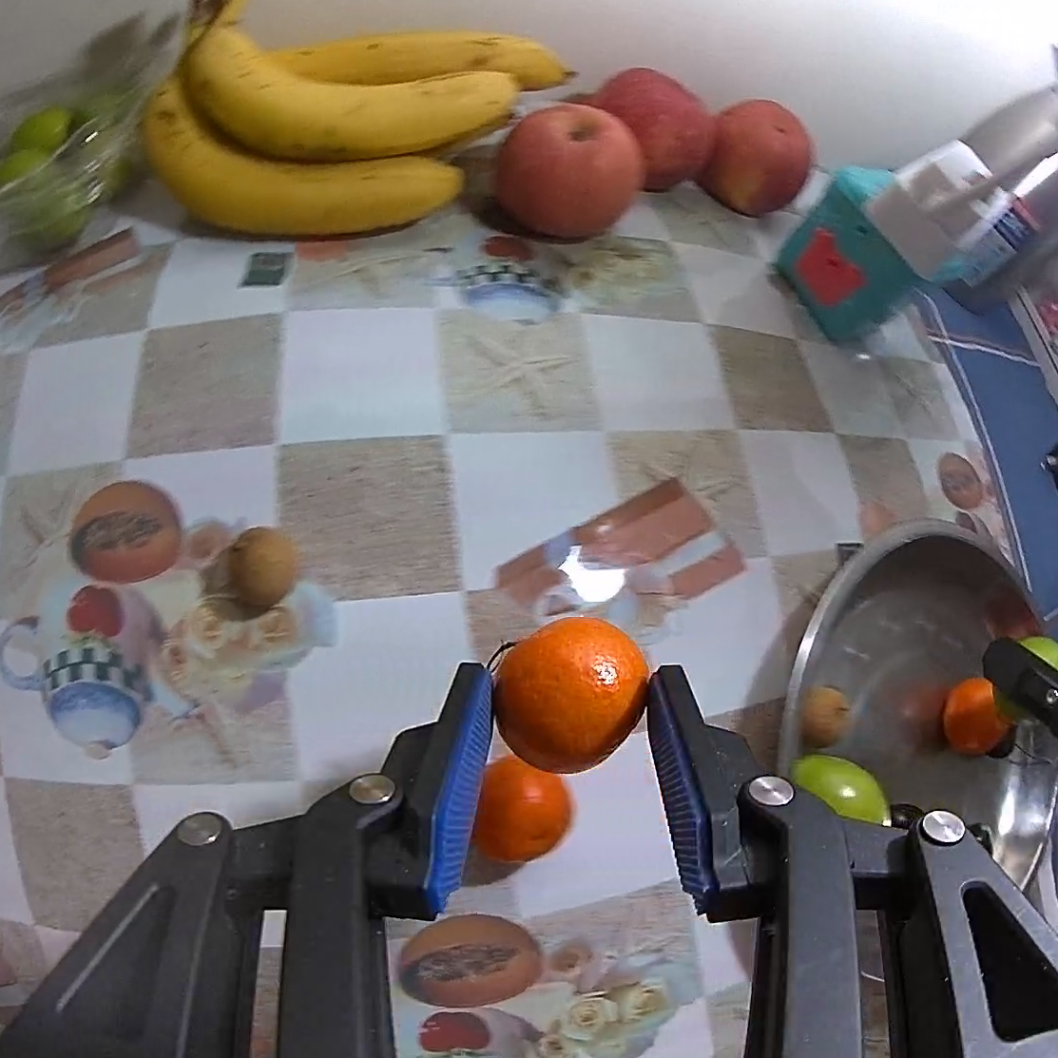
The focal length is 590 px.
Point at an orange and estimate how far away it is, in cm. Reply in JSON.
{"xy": [571, 686], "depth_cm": 11.8}
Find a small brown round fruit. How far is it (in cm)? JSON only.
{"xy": [265, 558], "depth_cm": 17.0}
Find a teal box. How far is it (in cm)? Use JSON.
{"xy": [851, 278], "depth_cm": 27.8}
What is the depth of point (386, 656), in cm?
19.3
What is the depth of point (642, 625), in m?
0.223
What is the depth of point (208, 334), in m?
0.206
